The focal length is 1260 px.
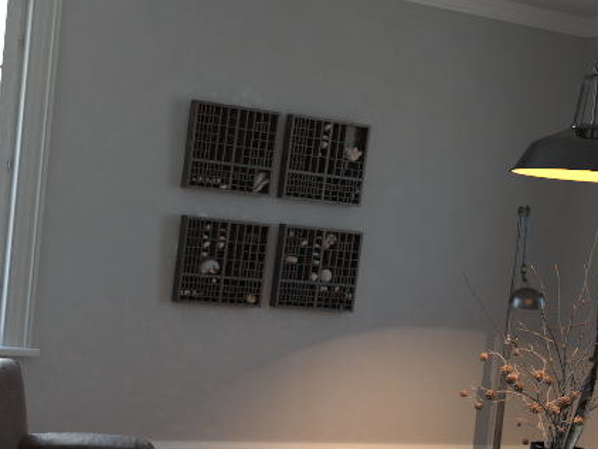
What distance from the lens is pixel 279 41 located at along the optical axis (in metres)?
6.22

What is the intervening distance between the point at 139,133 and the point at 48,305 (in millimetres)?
906

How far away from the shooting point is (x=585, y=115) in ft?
23.9

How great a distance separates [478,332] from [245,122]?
1876mm

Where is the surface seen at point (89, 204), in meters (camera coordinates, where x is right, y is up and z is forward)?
(-0.95, 0.09, 5.70)

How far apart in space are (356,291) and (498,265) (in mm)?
943

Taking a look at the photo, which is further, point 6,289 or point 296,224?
point 296,224

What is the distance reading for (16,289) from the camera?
550 cm

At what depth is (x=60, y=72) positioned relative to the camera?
5592mm

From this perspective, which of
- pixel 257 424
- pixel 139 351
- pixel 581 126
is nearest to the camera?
pixel 581 126

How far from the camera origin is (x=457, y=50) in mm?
6829

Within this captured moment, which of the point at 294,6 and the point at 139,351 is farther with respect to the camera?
the point at 294,6

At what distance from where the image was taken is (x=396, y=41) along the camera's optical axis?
6608 mm

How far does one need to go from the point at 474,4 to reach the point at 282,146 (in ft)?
4.52

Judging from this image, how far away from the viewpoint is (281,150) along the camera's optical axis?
625 centimetres

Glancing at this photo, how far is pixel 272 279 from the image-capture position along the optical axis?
6.24 m

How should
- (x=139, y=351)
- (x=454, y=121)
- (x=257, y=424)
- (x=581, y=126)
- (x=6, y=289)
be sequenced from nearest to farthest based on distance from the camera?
(x=581, y=126)
(x=6, y=289)
(x=139, y=351)
(x=257, y=424)
(x=454, y=121)

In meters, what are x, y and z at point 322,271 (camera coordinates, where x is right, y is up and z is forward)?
(0.11, -0.24, 6.36)

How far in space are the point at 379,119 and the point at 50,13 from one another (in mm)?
1870

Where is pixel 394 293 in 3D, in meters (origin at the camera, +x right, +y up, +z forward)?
(0.49, -0.36, 6.67)

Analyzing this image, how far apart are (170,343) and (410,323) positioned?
56.0 inches

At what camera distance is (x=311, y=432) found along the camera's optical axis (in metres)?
6.42

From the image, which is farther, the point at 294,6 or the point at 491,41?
the point at 491,41
